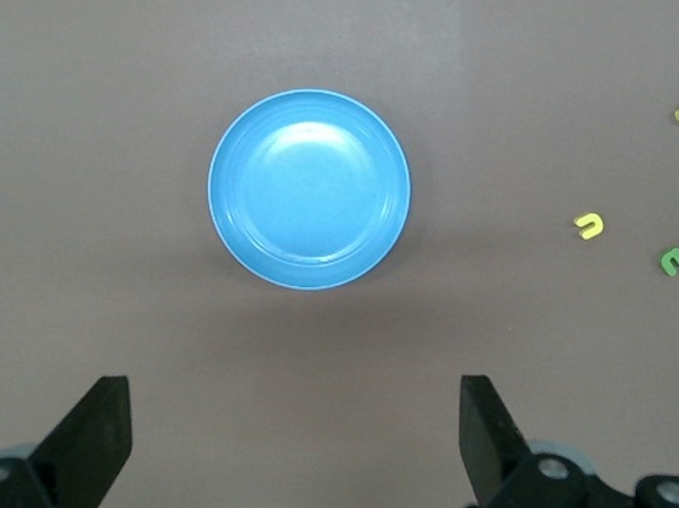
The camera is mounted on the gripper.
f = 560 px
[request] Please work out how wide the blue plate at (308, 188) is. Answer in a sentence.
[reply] From the image, the width of the blue plate at (308, 188) is estimated at 199 millimetres.
